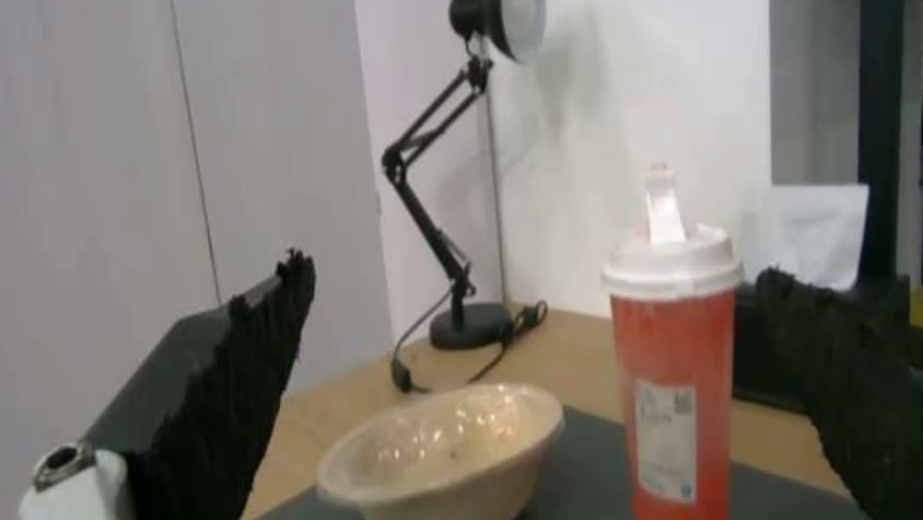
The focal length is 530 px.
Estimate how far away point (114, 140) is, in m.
0.966
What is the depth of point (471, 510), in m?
0.408
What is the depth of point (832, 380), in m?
0.099
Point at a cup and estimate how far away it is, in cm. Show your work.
Location: (674, 275)
Edge pixels: (621, 388), (731, 393)
Size in pixels = √((731 − 621)² + (393 − 388)²) = 110 px
Real size ≈ 6.7 cm
Depth = focal length × real size / size in pixels = 530 × 6.7 / 110 = 32.3 cm
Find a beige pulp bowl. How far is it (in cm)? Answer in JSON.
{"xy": [433, 442], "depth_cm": 50.8}
